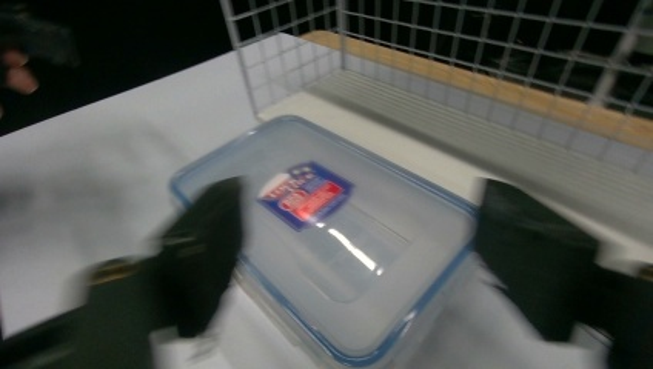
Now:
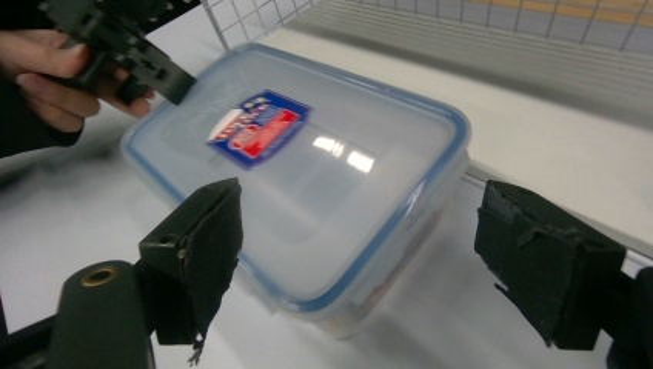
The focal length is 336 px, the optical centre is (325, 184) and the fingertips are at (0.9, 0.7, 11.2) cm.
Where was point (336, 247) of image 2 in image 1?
[376, 317]
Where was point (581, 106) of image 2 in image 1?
[568, 205]
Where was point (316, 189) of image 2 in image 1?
[357, 261]
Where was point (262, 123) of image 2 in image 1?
[309, 191]
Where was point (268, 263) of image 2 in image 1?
[318, 318]
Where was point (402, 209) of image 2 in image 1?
[430, 294]
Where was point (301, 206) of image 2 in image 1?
[345, 275]
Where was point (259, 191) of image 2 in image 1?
[309, 251]
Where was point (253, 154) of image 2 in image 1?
[302, 217]
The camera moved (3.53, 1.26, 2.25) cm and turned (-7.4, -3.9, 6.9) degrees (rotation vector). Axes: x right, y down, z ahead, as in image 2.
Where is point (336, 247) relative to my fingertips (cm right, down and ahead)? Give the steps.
Match in image 1: (376, 317)
Lens distortion: small
Corrected for the turn = (376, 317) rotated by (7.4, 3.9, -6.9) degrees = (410, 262)
Parallax in x = 410 − 336 = 74 px
Pixels from centre = 410 − 325 = 85 px
Depth = (focal length × move right − pixels from centre × move ahead) ÷ parallax = (336 × 3.53 − 85 × 2.25) ÷ 74 = (1186.08 − 191.25) ÷ 74 = 994.83 ÷ 74 = 13.4 cm
Right of the camera = (x − centre x) × depth ÷ focal length = (336 − 325) × 13.4 ÷ 336 = 0.4 cm
Down from the camera = (y − centre y) × depth ÷ focal length = (247 − 184) × 13.4 ÷ 336 = 2.5 cm
Offset = (right, down, depth) − fingertips = (0.4, 2.5, 13.4) − (0.9, 0.7, 11.2) = (-0.5, 1.8, 2.2) cm
Between the fingers? no
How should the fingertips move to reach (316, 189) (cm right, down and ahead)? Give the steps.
Match in image 1: (357, 261)
Lens distortion: small
Corrected for the turn = (357, 261) rotated by (7.4, 3.9, -6.9) degrees = (386, 211)
Parallax in x = 386 − 316 = 70 px
Pixels from centre = 386 − 325 = 61 px
Depth = (focal length × move right − pixels from centre × move ahead) ÷ parallax = (336 × 3.53 − 61 × 2.25) ÷ 70 = (1186.08 − 137.25) ÷ 70 = 1048.83 ÷ 70 = 15.0 cm
Right of the camera = (x − centre x) × depth ÷ focal length = (316 − 325) × 15.0 ÷ 336 = -0.4 cm
Down from the camera = (y − centre y) × depth ÷ focal length = (189 − 184) × 15.0 ÷ 336 = 0.2 cm
Offset = (right, down, depth) − fingertips = (-0.4, 0.2, 15.0) − (0.9, 0.7, 11.2) = (-1.3, -0.5, 3.8) cm
Between the fingers? no
